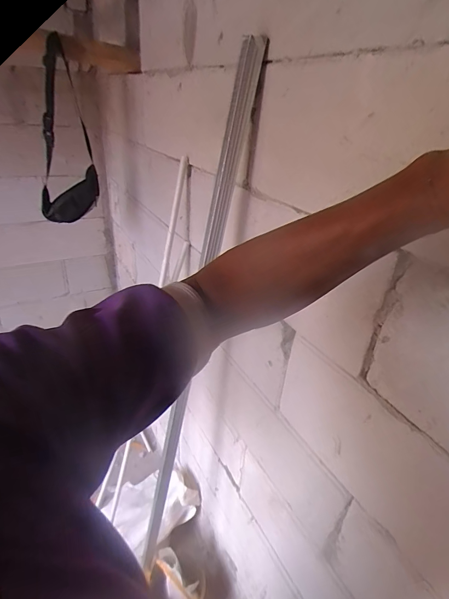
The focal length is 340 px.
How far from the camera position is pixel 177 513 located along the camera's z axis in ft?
3.878

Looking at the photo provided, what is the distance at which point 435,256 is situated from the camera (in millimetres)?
372

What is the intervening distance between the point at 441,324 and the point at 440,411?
0.105 meters

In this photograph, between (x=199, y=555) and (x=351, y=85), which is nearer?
(x=351, y=85)

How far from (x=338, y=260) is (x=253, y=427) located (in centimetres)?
61.3

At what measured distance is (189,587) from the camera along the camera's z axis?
1.012 meters

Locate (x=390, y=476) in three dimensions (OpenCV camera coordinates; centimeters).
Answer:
(23.3, 24.8, 48.4)

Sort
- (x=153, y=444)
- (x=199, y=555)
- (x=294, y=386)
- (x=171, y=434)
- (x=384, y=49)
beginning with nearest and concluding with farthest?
1. (x=384, y=49)
2. (x=294, y=386)
3. (x=171, y=434)
4. (x=199, y=555)
5. (x=153, y=444)

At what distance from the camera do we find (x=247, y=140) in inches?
22.99

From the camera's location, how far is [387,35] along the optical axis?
357 mm

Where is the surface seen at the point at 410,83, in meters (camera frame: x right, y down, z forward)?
(0.191, -0.222, 0.354)

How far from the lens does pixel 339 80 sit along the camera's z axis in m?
0.427

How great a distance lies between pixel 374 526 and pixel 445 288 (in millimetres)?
391

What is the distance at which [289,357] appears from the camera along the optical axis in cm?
63.7

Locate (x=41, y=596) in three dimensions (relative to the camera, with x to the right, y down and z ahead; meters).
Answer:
(-0.103, 0.168, 0.195)

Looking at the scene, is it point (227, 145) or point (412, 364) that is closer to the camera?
point (412, 364)

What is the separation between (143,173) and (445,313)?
992 millimetres

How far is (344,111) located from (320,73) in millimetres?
64

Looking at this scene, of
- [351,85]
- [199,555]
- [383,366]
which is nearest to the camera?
[351,85]

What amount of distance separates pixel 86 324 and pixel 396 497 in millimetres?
480

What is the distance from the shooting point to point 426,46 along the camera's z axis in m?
0.333

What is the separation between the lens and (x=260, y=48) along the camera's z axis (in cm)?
49.8

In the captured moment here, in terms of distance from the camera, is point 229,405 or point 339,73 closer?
point 339,73
